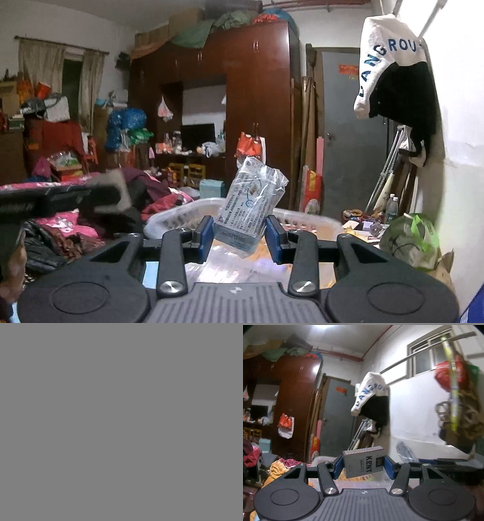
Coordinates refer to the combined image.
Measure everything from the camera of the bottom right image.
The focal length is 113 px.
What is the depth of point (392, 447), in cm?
124.7
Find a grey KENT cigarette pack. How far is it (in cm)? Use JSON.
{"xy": [363, 463], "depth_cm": 13.8}
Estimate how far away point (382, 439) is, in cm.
145.3
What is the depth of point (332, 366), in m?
2.586
